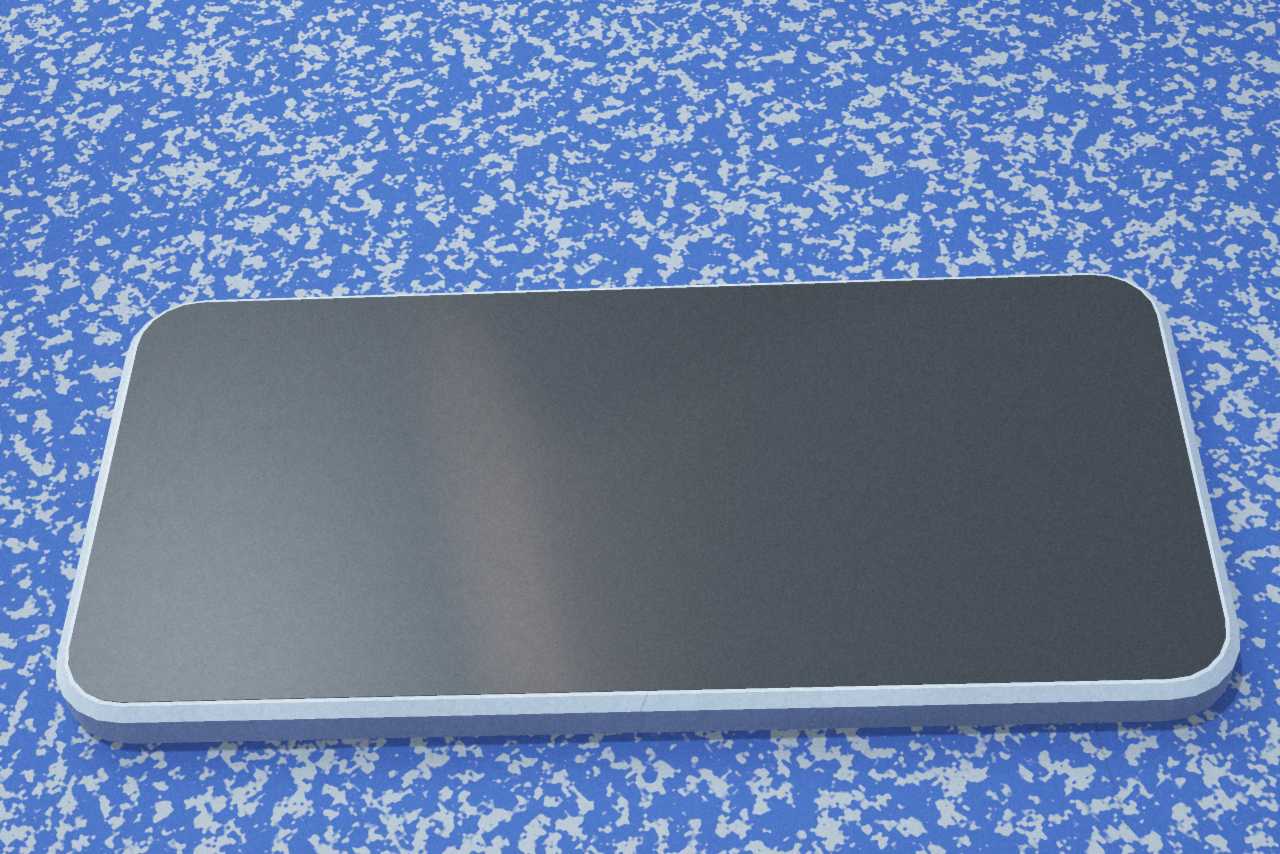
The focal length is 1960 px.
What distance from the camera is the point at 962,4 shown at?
33.6 centimetres

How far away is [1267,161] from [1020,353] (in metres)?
0.065

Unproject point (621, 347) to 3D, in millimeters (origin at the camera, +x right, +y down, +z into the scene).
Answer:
(-3, -11, 278)

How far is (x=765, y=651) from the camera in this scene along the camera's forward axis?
0.244m

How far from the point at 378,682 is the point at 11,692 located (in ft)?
0.167

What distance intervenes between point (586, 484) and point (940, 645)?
0.171 feet

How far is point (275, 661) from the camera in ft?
0.810

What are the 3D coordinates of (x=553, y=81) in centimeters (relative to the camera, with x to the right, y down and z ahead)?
(-1.4, -5.8, 32.8)

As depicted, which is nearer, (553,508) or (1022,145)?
(553,508)

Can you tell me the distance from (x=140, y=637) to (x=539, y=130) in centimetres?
11.3

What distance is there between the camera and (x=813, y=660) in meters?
0.243

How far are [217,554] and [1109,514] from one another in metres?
0.117

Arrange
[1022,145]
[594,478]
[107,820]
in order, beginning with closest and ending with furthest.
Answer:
[107,820] < [594,478] < [1022,145]

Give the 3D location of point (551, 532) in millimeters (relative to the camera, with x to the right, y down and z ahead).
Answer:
(-12, 14, 258)

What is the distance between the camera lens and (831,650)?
24.4 cm

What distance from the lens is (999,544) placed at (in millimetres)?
253

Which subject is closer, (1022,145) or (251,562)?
(251,562)

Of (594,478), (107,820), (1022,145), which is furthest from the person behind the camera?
(1022,145)

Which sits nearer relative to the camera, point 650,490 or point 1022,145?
point 650,490

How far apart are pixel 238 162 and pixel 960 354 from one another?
12.4 cm

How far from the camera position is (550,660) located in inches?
9.65

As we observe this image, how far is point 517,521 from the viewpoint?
0.851 ft

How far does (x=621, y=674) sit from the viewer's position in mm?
243
